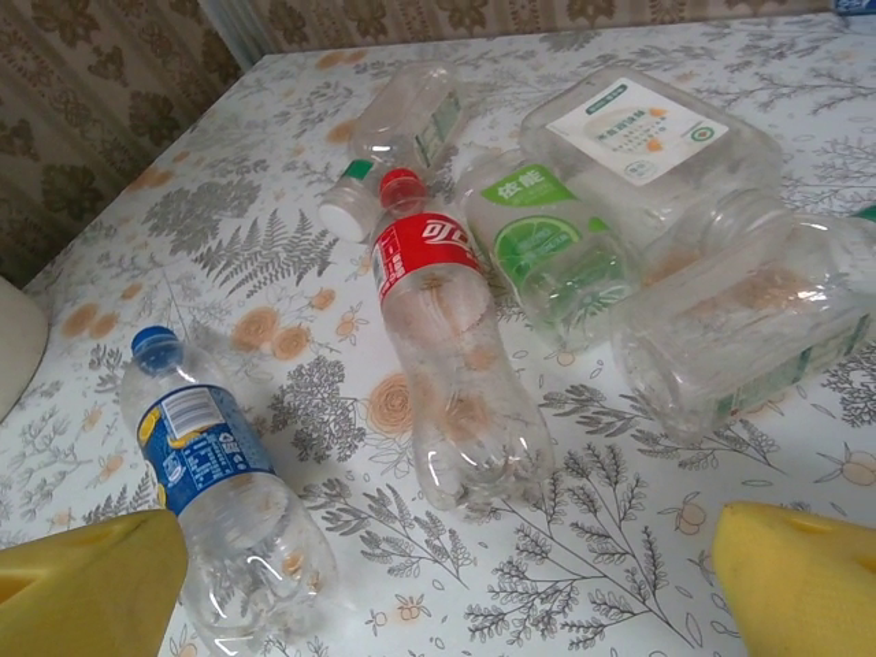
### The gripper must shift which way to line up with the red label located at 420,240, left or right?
Looks like left.

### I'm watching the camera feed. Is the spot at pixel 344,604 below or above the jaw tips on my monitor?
In the shot, the spot at pixel 344,604 is below the jaw tips.

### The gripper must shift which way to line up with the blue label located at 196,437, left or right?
Looks like left.

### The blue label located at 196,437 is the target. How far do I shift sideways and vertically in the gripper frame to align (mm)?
Shift 124 millimeters left and 92 millimeters down.

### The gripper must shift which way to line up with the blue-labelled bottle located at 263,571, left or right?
Looks like left.

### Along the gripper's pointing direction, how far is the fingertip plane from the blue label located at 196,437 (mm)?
152 millimeters or so.

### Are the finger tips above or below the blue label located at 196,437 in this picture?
In the picture, the finger tips are below the blue label located at 196,437.

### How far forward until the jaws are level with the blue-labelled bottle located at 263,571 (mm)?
Approximately 96 millimeters.

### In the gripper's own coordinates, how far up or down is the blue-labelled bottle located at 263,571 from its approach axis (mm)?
Go 123 millimeters down.

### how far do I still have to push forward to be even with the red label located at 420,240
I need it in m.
0.217 meters forward.

